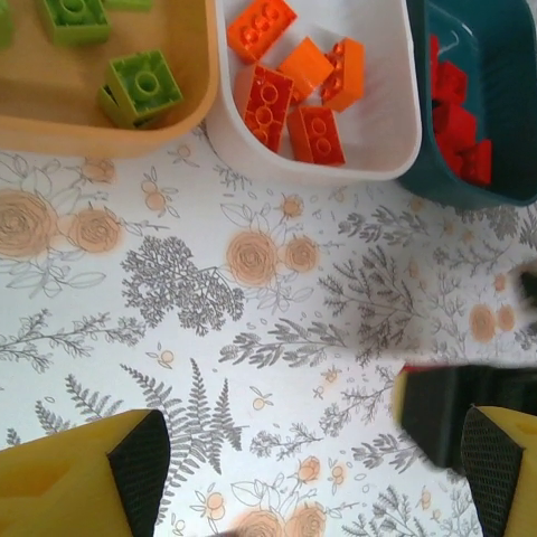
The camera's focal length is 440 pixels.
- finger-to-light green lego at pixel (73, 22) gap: 280 mm
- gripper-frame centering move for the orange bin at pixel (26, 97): 167 mm left and 52 mm up
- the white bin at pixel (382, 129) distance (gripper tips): 313 mm
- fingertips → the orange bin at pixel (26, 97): 267 mm
